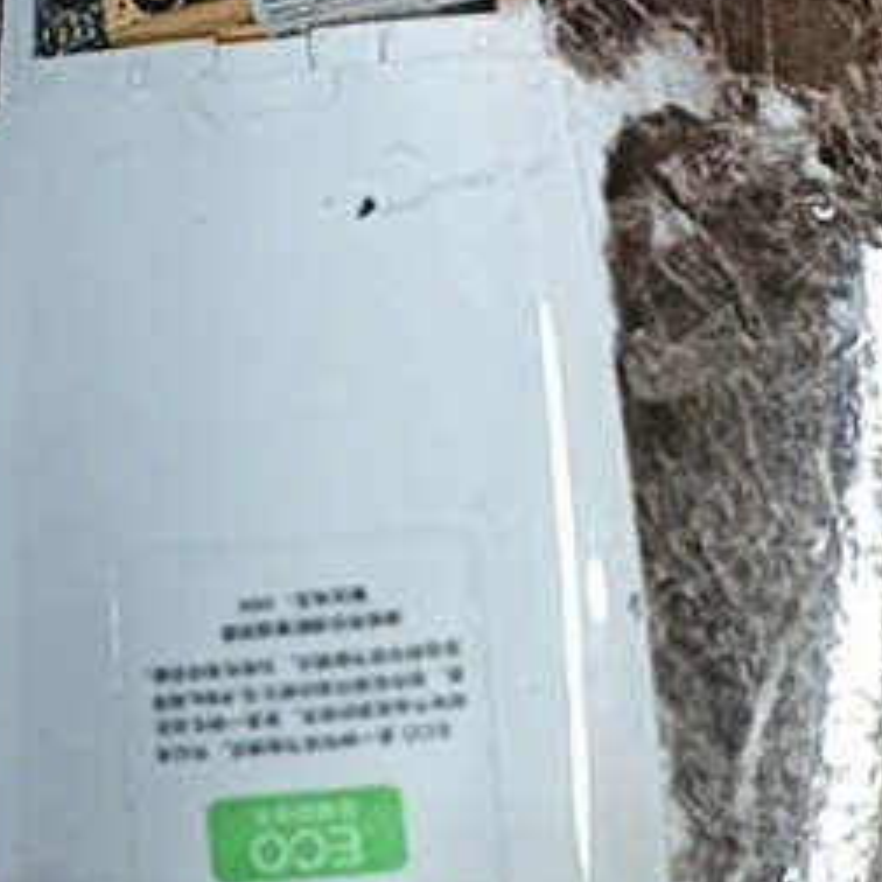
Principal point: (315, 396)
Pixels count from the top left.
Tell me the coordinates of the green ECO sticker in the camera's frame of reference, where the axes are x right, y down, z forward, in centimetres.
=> (0.2, 3.2, 8.6)
